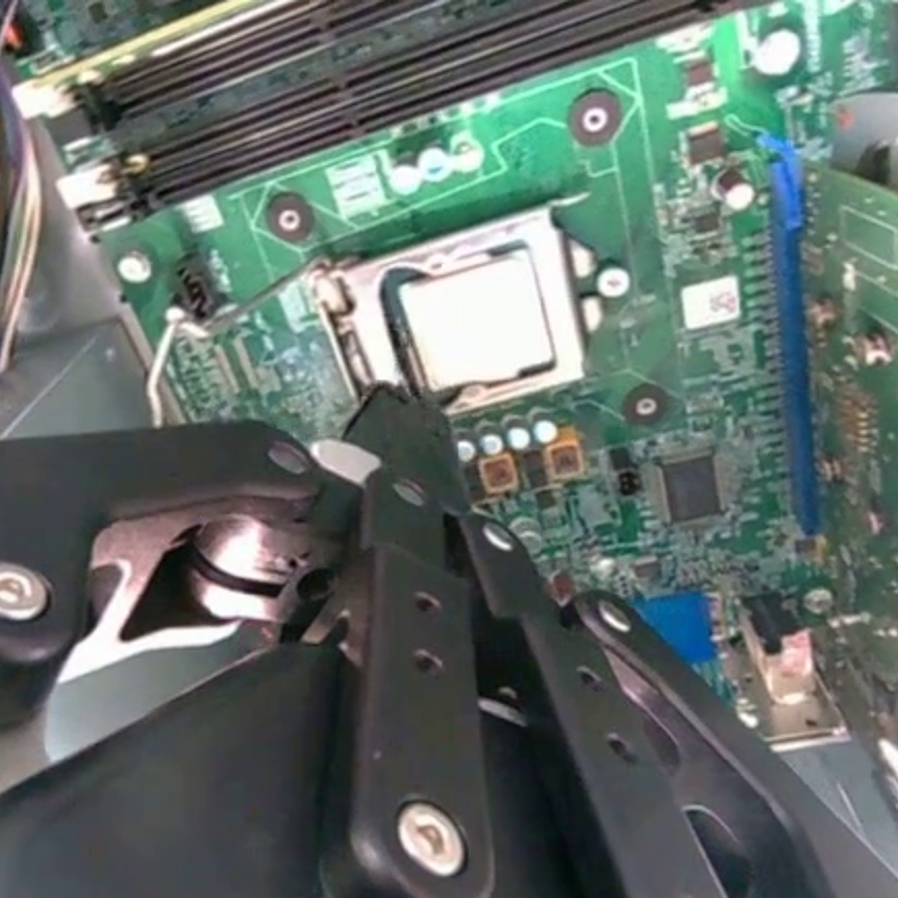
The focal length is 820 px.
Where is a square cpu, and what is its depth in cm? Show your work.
Position in the image: (477, 329)
Edges: (414, 345), (542, 303)
Apparent size = √((542 - 414)² + (345 - 303)²) = 135 px
True size ≈ 3.4 cm
Distance from the camera = focal length · true size / apparent size = 820 · 3.4 / 135 = 20.7 cm
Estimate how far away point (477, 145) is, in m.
0.193
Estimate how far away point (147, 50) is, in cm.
16.4
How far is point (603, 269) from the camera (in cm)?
20.3
